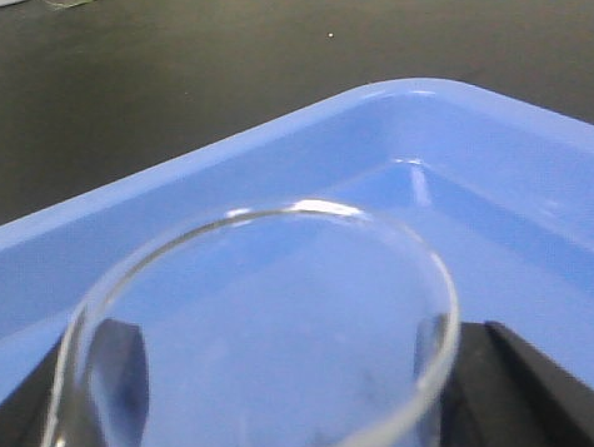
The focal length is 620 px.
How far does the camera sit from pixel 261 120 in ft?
1.03

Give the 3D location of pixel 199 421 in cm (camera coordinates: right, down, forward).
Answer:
(-2.1, 4.3, 13.6)

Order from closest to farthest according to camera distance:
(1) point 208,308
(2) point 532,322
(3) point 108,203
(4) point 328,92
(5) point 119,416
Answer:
1. (5) point 119,416
2. (1) point 208,308
3. (2) point 532,322
4. (3) point 108,203
5. (4) point 328,92

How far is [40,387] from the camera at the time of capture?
0.284ft

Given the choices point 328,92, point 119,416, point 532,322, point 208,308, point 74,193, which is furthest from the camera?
point 328,92

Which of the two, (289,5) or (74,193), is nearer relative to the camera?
(74,193)

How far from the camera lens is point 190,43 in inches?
17.45

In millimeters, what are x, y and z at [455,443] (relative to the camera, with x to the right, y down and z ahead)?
(23, 32, 90)

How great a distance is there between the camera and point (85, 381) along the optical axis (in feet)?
0.30

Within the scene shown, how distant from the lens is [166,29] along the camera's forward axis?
48.3 centimetres

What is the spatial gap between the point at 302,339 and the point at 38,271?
96mm

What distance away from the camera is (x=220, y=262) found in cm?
13.0

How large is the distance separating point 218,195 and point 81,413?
0.14 m

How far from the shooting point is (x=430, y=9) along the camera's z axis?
43.9 centimetres

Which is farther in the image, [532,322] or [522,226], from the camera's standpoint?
[522,226]

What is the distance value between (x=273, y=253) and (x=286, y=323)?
0.091 ft

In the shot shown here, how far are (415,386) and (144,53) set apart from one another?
1.281 feet

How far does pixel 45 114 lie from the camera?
1.180 feet

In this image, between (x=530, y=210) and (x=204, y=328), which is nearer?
(x=204, y=328)

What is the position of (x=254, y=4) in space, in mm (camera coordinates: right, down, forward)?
(-36, -185, 515)

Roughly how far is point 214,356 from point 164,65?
29.2 centimetres

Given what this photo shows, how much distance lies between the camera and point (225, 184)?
0.714 feet

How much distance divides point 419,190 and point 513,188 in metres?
0.03
